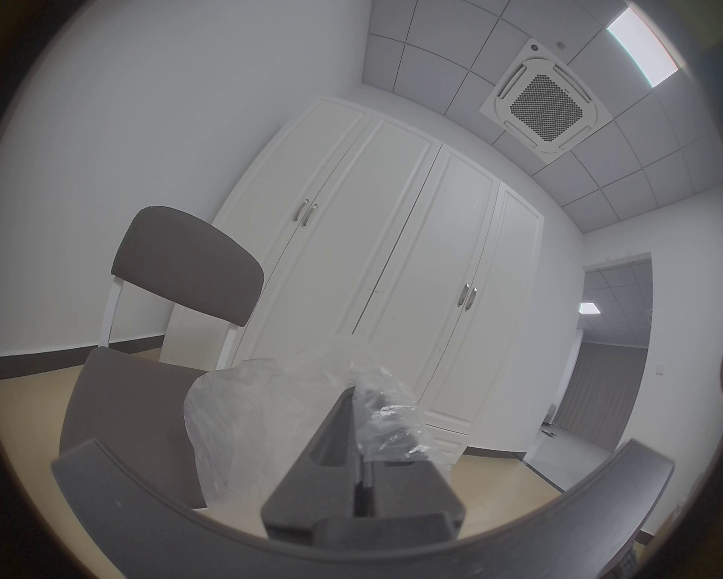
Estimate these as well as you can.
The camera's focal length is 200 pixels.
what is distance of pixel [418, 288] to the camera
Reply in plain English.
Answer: In this image, the depth of pixel [418, 288] is roughly 0.797 meters.
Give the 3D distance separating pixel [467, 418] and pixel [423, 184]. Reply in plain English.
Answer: Pixel [423, 184] lies at a distance from pixel [467, 418] of about 1.152 meters.
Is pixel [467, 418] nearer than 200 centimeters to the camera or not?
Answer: yes
